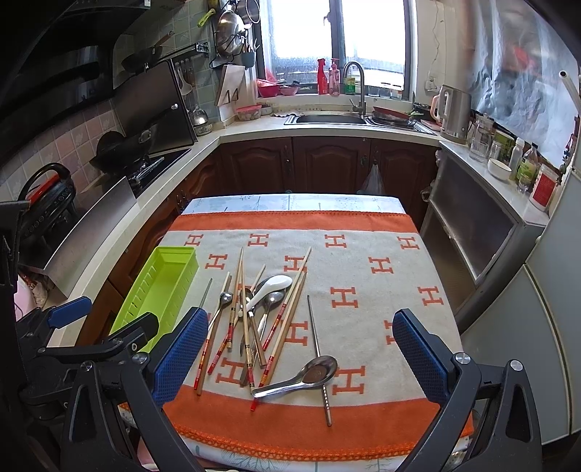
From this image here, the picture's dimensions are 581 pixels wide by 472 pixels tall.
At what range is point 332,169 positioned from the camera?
1.032 meters

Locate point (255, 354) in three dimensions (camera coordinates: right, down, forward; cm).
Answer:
(-7.1, 16.4, 31.8)

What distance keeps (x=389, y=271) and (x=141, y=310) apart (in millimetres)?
527

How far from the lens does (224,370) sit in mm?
297

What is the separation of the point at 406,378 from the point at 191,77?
4.746ft

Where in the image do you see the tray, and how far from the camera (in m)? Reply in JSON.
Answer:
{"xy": [159, 279], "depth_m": 0.431}

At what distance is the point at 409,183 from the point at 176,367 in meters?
1.215

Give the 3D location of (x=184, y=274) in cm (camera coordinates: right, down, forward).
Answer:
(-22.8, 4.9, 39.3)

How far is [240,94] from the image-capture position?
1114 millimetres

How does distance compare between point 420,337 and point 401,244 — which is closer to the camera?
point 420,337

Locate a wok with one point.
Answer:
[112,149]

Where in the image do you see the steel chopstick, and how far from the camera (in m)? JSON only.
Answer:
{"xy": [316, 345], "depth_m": 0.326}

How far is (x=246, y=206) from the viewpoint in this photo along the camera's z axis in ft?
2.051

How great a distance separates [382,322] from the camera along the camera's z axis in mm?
348

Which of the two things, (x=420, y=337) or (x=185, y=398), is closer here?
(x=420, y=337)

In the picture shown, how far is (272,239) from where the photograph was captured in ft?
1.680

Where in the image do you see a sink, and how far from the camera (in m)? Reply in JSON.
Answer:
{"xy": [326, 118], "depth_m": 1.108}

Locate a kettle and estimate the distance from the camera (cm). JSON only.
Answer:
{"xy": [453, 114], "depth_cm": 77.4}

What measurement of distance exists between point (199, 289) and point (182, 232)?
222mm

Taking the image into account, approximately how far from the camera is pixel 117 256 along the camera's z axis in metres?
0.396

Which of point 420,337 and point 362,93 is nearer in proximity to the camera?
point 420,337

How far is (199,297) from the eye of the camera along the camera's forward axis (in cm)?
39.9
